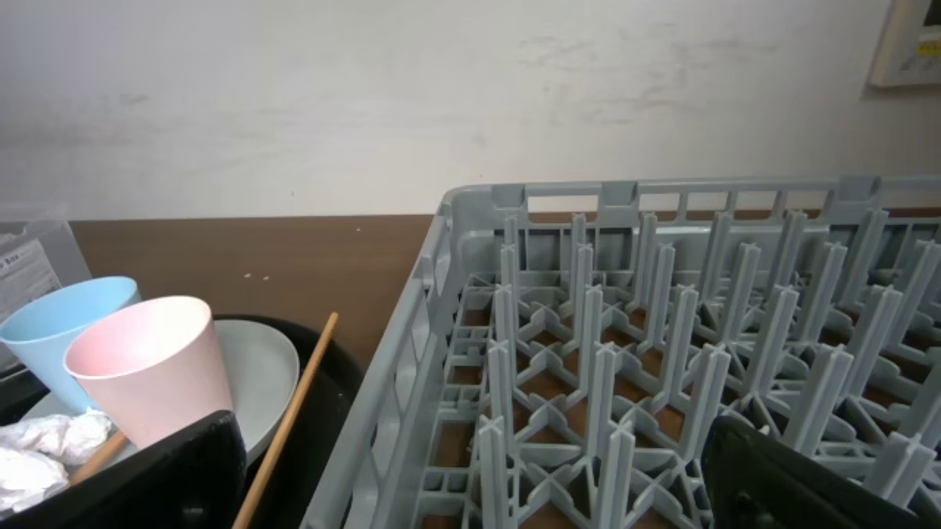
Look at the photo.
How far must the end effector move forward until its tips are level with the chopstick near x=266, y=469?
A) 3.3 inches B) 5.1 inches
B)
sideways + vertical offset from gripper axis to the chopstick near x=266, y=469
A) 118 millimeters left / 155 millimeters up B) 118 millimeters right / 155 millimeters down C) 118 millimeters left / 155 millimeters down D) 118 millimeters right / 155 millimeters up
C)
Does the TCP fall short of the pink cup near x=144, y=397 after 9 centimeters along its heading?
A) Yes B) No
A)
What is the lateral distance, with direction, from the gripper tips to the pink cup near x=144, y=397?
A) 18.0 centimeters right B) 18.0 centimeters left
B)
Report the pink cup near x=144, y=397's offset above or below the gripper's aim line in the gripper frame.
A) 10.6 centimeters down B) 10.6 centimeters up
A)
